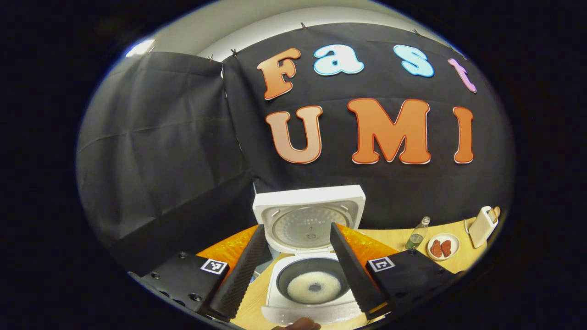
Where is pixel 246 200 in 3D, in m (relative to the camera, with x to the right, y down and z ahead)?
(-0.309, 0.247, 0.888)

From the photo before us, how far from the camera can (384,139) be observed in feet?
1.61

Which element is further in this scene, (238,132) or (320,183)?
(238,132)

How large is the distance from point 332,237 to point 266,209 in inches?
7.41

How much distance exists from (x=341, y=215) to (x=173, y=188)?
635 millimetres

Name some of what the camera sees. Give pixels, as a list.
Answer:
- rice cooker (312,279)

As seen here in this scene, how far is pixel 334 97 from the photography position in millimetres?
556

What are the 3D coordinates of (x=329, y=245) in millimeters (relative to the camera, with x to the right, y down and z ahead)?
(103, 258, 359)

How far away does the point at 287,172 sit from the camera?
84.8 cm

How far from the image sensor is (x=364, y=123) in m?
0.52

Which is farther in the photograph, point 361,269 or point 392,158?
point 392,158

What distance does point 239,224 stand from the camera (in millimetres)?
810

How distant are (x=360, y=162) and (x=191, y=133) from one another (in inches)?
32.12

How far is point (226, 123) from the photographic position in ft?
2.71

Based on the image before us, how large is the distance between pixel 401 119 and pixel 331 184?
470mm

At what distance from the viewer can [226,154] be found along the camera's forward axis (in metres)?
0.79

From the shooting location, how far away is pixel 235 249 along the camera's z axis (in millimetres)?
90

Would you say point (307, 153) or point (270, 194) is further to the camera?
point (307, 153)
